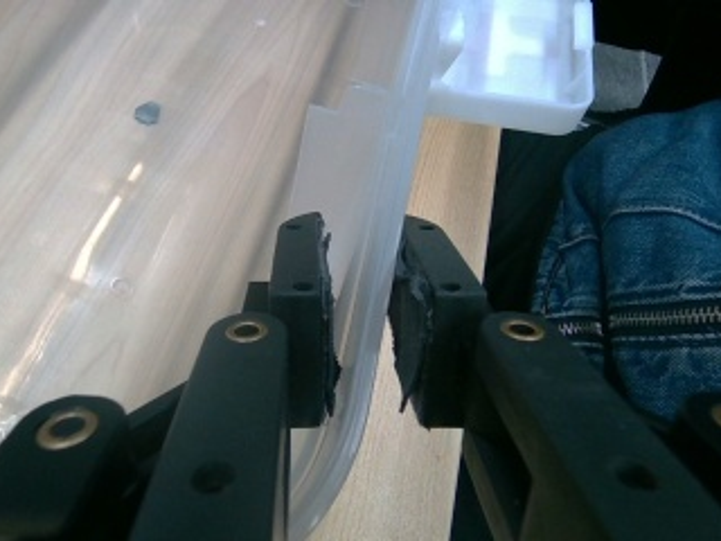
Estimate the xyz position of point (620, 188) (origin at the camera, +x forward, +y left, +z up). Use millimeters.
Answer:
(254, -129, 41)

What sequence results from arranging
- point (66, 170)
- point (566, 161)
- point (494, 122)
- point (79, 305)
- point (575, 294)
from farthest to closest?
point (566, 161), point (575, 294), point (66, 170), point (79, 305), point (494, 122)

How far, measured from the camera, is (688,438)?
0.203 feet

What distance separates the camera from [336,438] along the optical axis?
9.1cm

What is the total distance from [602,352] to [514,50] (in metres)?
0.144

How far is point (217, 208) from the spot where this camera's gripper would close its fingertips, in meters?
0.108

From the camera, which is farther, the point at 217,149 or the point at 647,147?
the point at 647,147

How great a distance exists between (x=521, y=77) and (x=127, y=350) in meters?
0.151

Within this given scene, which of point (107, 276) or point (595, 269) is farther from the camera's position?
point (595, 269)

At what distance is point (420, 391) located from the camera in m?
0.088

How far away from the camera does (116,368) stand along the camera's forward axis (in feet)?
0.524

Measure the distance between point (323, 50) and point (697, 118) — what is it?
0.195 metres

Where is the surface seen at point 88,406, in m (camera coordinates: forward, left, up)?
(0.061, 0.035, -0.018)

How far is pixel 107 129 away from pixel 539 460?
0.211 metres

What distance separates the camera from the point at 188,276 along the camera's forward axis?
0.181 m

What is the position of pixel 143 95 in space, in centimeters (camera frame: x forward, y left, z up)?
(21.5, 9.9, 7.9)

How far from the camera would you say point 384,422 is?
17.3 cm

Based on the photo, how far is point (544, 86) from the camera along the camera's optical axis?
13.6 cm

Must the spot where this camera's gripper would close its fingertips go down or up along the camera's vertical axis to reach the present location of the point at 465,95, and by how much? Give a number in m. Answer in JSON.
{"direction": "up", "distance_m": 0.043}

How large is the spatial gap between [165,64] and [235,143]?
5.7 cm

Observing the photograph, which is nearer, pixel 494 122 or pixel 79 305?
pixel 494 122

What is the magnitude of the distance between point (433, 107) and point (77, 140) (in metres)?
0.151

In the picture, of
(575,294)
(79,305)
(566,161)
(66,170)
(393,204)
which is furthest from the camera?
(566,161)

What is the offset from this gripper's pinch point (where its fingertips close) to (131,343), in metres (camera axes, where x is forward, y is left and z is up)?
(0.057, 0.077, -0.030)

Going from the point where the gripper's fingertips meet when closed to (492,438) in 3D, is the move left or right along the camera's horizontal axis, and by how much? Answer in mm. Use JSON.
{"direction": "right", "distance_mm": 24}

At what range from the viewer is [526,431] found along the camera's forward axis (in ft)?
0.205

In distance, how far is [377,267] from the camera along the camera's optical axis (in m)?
0.100
